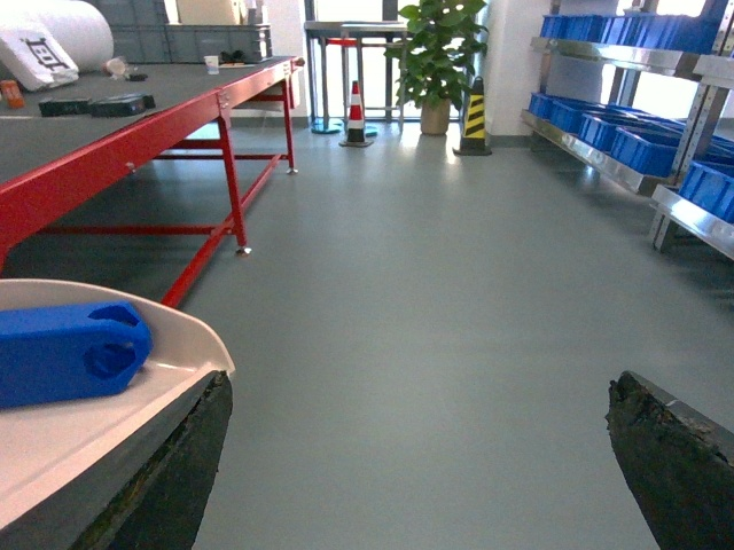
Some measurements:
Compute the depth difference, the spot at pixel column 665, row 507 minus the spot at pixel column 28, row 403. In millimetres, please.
-173 millimetres
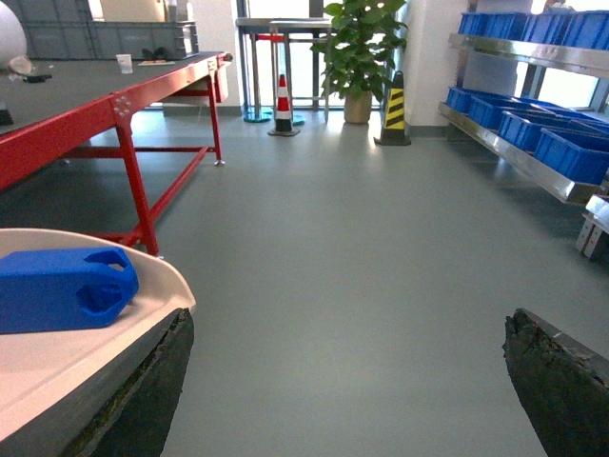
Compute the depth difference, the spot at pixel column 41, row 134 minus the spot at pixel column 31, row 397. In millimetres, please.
847 millimetres
